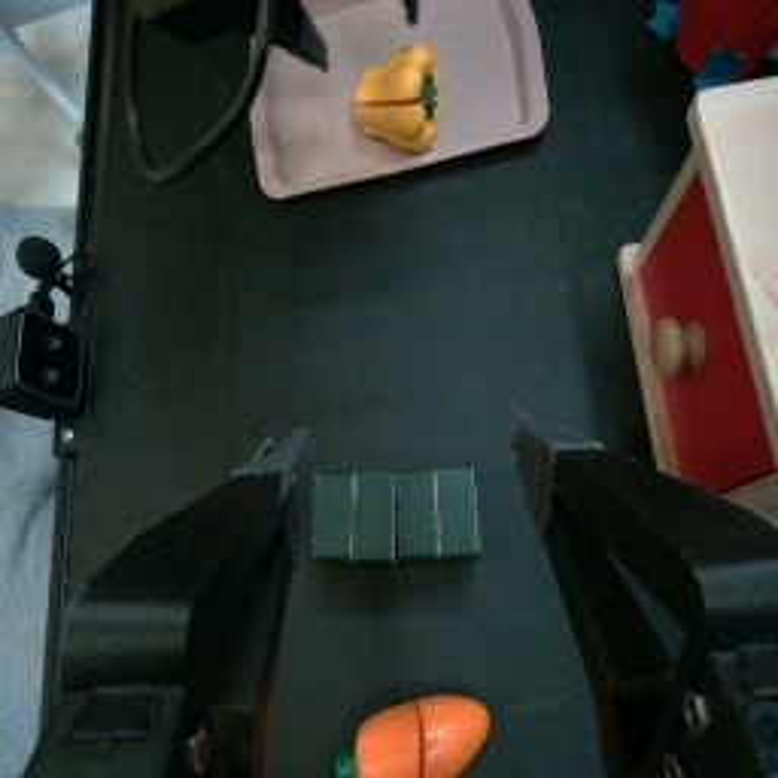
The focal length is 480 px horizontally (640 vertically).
> What distance separates the small orange carrot-shaped toy at (417, 743) from the squash at (396, 95)? Answer in cm.
They're about 30.2 cm apart.
> Is the breadth of the squash smaller than 10 cm?
Yep
> In terms of distance to the camera, which is greater: the squash or the small orange carrot-shaped toy?
The squash is farther.
